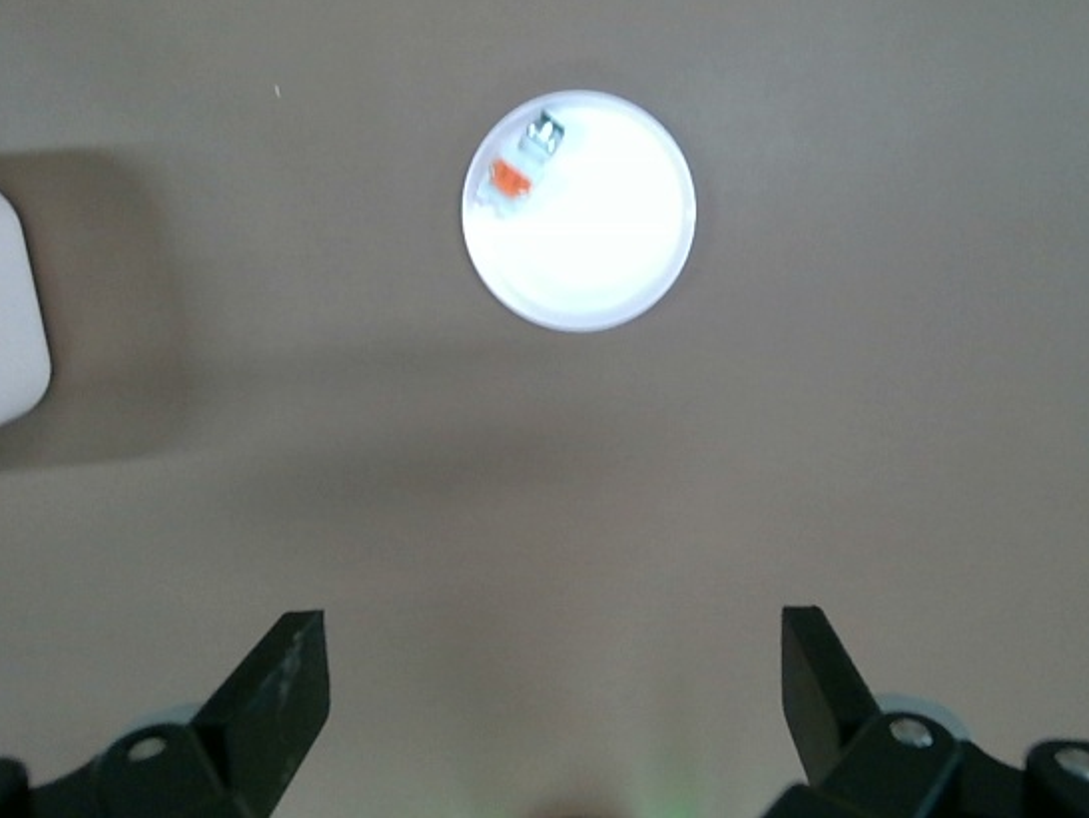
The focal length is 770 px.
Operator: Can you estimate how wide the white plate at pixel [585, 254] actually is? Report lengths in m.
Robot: 0.183
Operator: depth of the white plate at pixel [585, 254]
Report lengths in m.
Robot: 0.624
